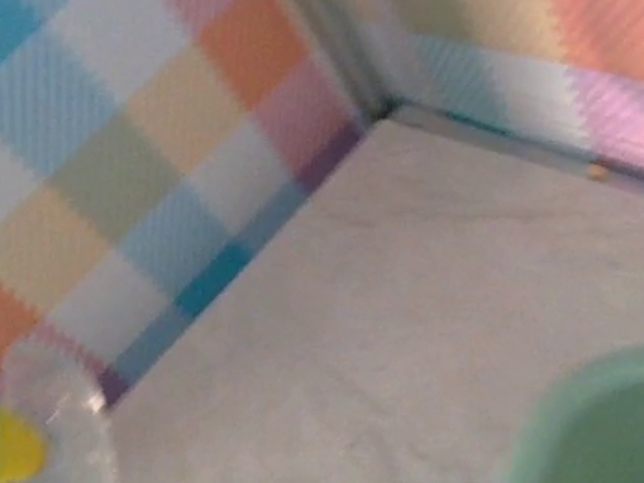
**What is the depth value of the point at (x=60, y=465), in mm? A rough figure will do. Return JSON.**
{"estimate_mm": 357}

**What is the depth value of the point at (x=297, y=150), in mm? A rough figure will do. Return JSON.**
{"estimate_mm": 738}

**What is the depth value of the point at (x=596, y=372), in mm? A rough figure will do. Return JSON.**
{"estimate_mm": 231}

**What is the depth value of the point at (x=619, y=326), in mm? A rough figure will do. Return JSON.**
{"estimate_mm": 451}

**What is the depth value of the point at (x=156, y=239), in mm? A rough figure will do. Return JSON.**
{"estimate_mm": 679}

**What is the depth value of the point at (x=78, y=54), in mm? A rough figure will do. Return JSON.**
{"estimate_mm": 583}

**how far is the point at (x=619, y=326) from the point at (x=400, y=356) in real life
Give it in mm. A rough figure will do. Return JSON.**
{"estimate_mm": 149}

